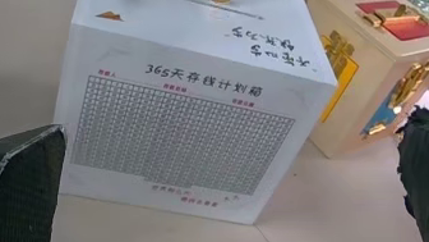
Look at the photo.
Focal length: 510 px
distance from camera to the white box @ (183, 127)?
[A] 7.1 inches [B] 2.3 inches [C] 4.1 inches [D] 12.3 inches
[D]
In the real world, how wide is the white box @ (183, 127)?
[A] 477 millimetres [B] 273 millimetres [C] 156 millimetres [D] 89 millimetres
[C]
